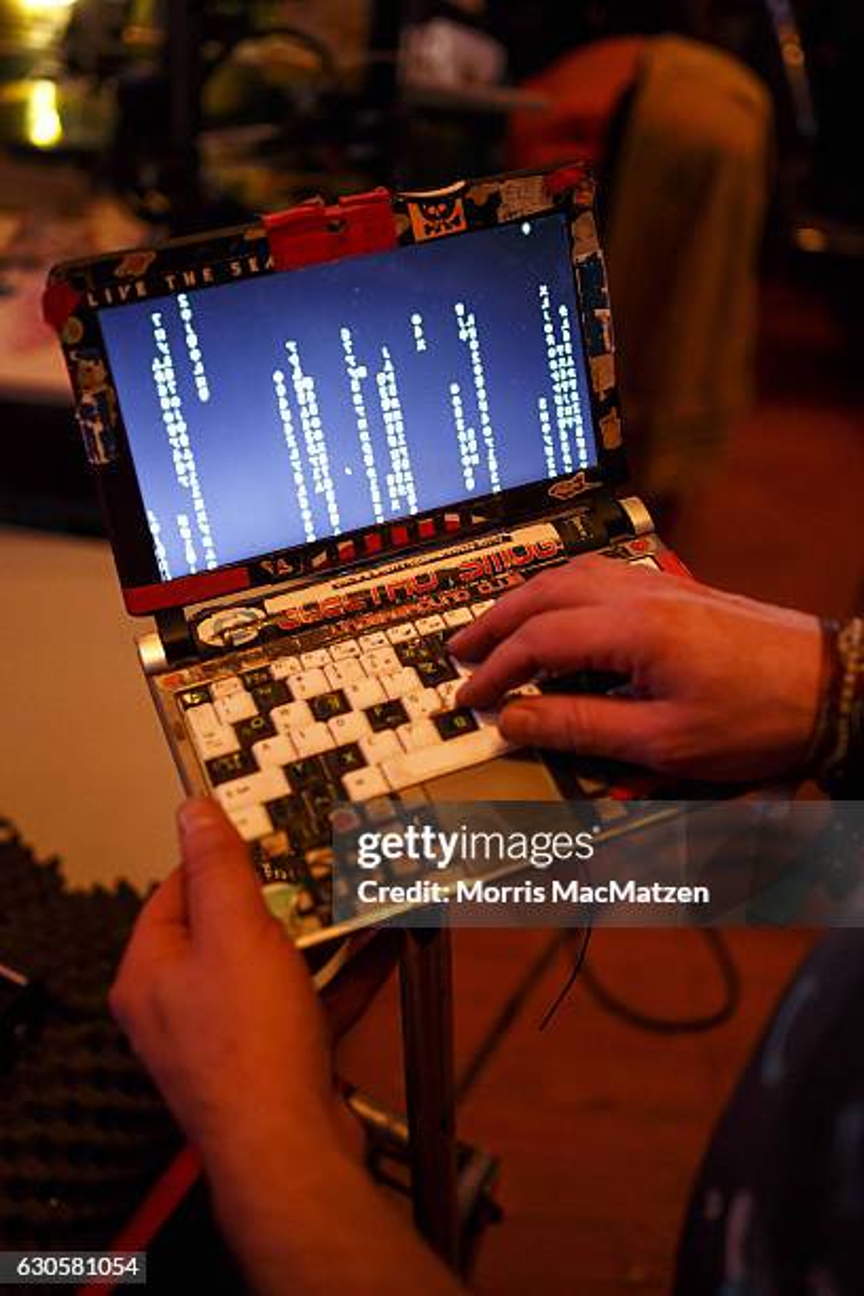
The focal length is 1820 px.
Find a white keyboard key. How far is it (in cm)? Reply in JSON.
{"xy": [443, 757], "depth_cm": 82.5}
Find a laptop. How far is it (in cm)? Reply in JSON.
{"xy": [350, 490], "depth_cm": 89.7}
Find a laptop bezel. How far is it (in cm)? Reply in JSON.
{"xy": [261, 257], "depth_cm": 83.6}
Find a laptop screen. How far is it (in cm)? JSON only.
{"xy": [350, 392], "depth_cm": 88.2}
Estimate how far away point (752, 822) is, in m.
0.842
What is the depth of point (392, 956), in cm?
83.5
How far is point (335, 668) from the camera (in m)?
0.858
